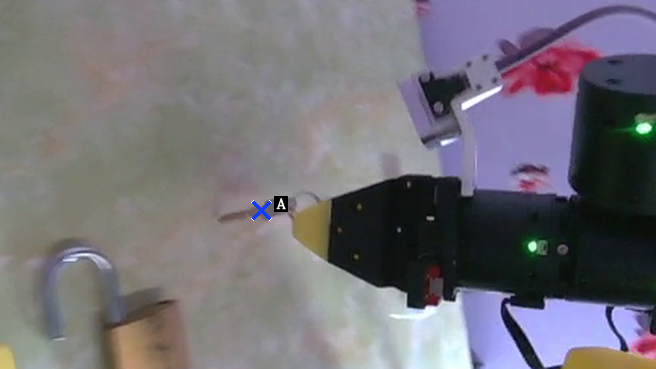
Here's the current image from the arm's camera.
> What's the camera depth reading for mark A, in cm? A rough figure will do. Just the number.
43
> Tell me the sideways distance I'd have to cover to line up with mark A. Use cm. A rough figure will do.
left by 2
